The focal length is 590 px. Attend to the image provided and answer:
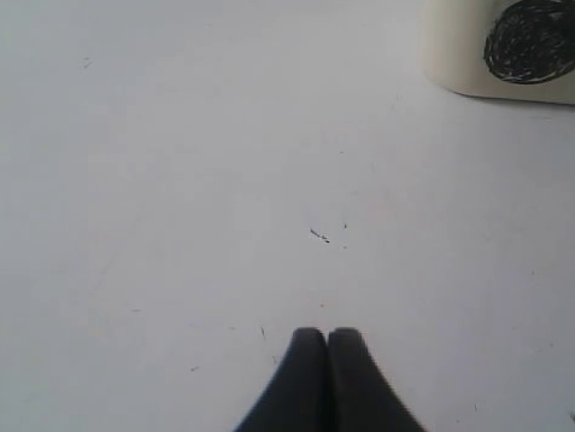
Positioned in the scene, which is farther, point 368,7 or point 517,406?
point 368,7

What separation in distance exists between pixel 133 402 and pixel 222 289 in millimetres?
70

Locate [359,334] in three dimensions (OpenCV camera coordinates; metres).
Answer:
(0.034, 0.056, 0.278)

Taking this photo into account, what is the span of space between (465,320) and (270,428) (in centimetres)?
22.4

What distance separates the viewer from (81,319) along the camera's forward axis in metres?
0.293

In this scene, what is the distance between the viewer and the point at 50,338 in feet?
0.936

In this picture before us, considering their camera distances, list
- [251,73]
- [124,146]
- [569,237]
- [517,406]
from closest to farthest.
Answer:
[517,406], [569,237], [124,146], [251,73]

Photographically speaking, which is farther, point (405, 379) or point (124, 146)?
point (124, 146)

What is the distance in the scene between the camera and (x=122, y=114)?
0.427m

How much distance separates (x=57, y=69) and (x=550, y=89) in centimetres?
36.9

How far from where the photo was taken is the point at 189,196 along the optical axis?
359 mm

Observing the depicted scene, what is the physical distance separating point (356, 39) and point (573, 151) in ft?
0.673

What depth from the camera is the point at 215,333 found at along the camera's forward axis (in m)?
0.284

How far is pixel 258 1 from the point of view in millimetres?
555

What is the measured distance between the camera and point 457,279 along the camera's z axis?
0.305 m

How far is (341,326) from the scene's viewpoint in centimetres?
28.4

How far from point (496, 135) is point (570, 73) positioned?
0.214 feet

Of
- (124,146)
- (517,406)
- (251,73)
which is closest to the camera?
(517,406)

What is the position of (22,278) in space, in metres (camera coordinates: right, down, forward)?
(-0.135, 0.032, 0.314)

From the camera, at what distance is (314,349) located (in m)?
0.105

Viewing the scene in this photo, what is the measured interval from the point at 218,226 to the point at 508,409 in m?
0.177

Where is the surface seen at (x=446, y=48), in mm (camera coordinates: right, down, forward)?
(112, -117, 412)

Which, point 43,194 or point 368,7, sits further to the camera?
point 368,7
